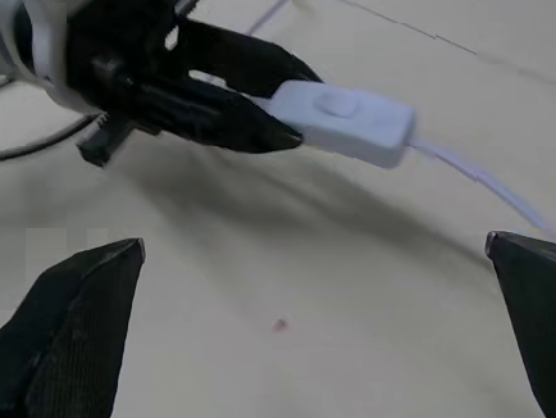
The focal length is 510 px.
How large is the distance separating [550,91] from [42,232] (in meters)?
0.307

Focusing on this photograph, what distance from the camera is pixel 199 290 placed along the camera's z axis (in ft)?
0.791

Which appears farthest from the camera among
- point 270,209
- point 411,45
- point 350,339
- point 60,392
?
point 411,45

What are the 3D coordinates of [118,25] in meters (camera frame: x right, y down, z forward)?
(-0.063, -0.073, 0.198)

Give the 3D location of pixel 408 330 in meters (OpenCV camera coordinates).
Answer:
(0.054, 0.050, 0.210)

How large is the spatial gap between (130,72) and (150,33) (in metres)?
0.018

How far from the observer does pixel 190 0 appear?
0.232m

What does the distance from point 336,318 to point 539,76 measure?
20.8 cm

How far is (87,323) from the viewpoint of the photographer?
0.238 ft

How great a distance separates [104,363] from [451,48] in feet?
1.089

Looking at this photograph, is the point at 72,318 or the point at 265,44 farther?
the point at 265,44

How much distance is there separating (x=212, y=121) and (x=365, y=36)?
213mm

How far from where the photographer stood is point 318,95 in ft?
0.676

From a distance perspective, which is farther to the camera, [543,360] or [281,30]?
[281,30]

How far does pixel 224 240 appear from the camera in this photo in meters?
0.260

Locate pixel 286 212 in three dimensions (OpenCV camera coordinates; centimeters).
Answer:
(0.4, 0.2, 26.5)

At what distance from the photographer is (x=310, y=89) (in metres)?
0.209

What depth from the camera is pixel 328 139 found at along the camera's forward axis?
0.200m

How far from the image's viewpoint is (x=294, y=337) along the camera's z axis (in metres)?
0.217

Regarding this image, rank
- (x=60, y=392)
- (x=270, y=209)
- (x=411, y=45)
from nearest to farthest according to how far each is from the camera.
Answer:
1. (x=60, y=392)
2. (x=270, y=209)
3. (x=411, y=45)

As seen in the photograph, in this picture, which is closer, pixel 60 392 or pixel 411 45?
pixel 60 392

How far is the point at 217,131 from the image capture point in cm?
19.9
